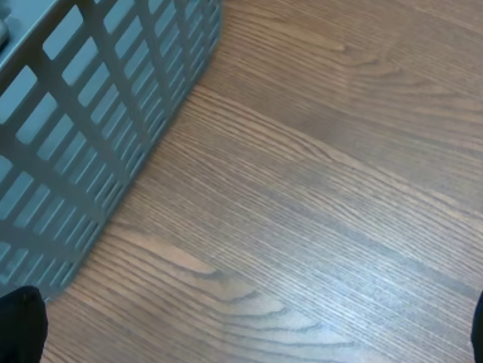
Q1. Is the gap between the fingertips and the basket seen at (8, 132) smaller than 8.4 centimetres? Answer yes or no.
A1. No

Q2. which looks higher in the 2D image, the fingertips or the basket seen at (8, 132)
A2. The basket seen at (8, 132)

